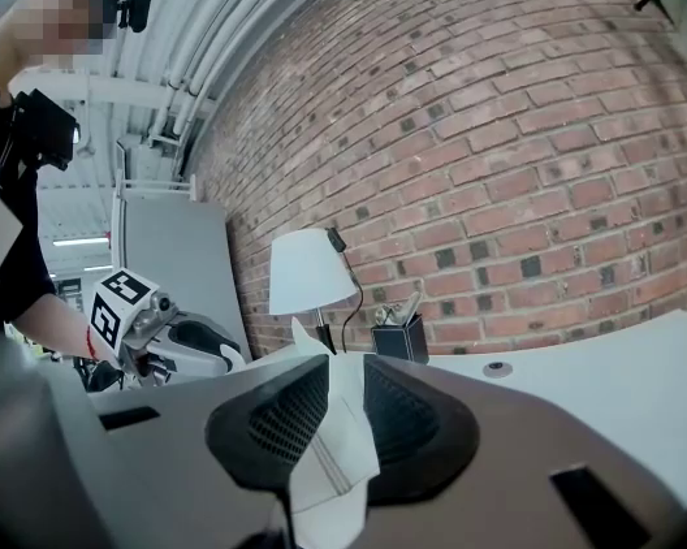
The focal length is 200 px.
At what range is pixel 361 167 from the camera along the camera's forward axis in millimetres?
512

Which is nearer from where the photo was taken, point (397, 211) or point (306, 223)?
point (397, 211)

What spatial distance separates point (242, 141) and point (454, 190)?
1118 mm

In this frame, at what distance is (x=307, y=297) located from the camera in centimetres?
38.6

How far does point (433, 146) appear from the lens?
389 millimetres

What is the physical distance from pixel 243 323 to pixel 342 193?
3.188 ft

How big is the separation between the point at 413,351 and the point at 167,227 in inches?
41.77

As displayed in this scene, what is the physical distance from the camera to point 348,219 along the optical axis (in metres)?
0.566

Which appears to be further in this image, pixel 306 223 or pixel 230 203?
pixel 230 203

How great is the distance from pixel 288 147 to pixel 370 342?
30.73 inches

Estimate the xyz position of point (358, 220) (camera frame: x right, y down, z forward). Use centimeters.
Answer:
(4.3, -15.4, 54.6)

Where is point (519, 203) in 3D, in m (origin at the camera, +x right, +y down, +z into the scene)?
(0.365, -0.140, 0.310)

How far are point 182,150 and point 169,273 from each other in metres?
1.665

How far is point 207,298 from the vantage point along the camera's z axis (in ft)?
2.703

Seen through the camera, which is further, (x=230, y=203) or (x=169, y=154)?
(x=169, y=154)

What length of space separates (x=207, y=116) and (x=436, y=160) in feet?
7.037

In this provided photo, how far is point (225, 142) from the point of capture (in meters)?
1.033

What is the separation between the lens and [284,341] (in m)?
0.855

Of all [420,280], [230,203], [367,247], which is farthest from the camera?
[230,203]

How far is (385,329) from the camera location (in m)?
0.405

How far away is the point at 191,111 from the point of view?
3.340 ft

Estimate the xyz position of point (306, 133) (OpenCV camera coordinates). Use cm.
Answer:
(-13.6, -51.6, 61.0)

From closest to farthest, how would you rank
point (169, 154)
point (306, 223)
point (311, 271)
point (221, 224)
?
point (311, 271)
point (306, 223)
point (221, 224)
point (169, 154)
